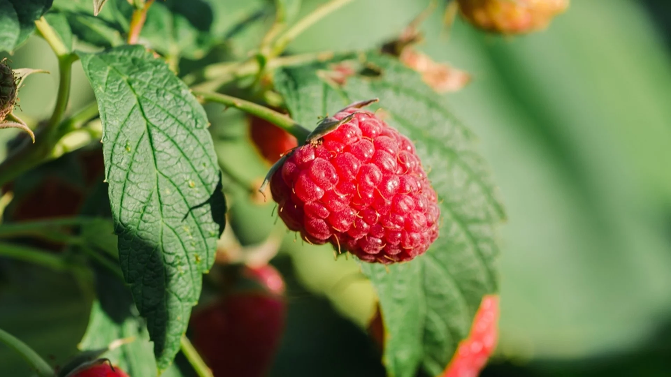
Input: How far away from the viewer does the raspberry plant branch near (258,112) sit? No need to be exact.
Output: I'd estimate 6 inches.
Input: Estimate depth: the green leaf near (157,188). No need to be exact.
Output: Approximately 5 inches.
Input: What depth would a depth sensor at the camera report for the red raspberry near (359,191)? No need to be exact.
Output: 5 inches or so.
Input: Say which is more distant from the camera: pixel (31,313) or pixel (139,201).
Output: My answer is pixel (31,313).
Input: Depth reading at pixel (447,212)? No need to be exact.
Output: Its depth is about 7 inches.
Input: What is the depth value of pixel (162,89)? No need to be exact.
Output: The camera is 5 inches from pixel (162,89).
